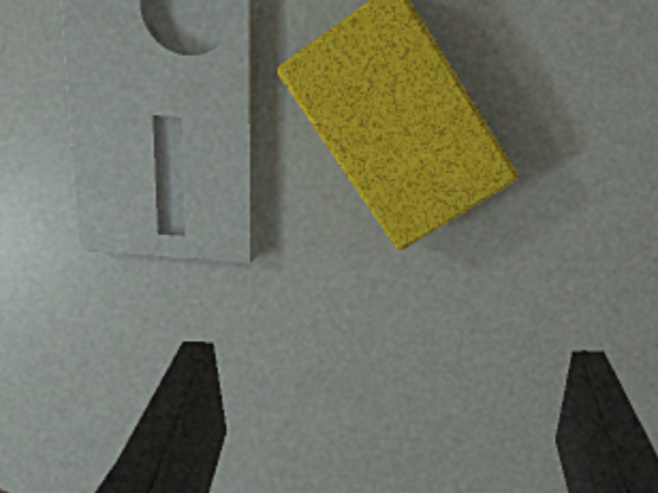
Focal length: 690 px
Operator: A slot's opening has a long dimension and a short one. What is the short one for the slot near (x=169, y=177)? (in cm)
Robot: 1.2 centimetres.
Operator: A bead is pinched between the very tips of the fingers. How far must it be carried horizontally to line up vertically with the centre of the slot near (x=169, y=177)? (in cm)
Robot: 11.0 centimetres.
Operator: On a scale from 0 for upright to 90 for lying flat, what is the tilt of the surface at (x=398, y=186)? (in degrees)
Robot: 90 degrees.
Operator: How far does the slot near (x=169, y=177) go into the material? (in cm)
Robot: 0.4 centimetres.
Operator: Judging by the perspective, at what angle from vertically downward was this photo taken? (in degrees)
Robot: 19 degrees.
